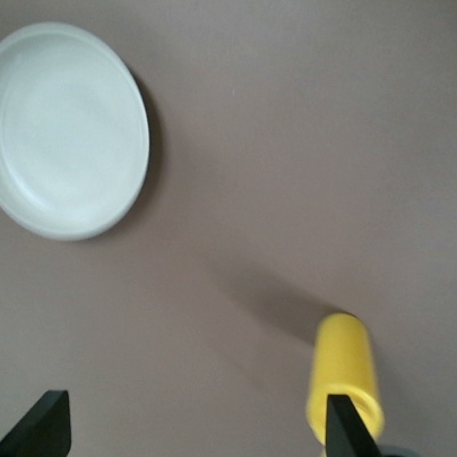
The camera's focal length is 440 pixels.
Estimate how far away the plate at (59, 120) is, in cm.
43.0
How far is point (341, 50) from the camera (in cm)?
36.6
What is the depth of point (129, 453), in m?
0.516
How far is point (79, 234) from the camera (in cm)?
44.9
